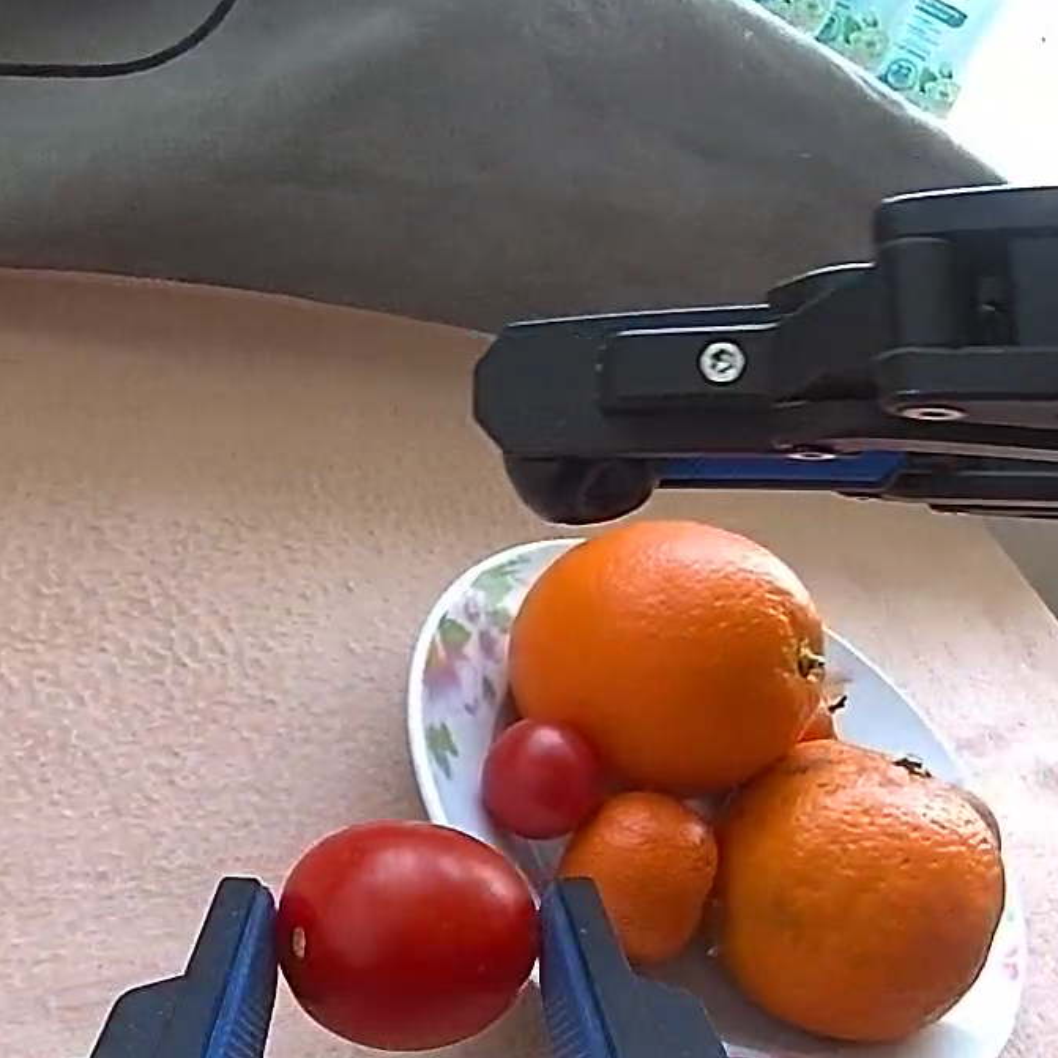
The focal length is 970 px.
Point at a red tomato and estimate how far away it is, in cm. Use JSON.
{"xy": [409, 937], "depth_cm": 11.2}
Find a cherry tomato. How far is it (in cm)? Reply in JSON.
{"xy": [540, 779], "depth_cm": 19.4}
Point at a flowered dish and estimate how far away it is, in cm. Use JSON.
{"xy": [934, 1052], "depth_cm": 18.5}
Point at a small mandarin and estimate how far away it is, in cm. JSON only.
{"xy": [642, 871], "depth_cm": 18.5}
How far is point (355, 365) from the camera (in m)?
0.348
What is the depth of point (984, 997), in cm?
20.0
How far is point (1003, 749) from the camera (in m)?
0.338
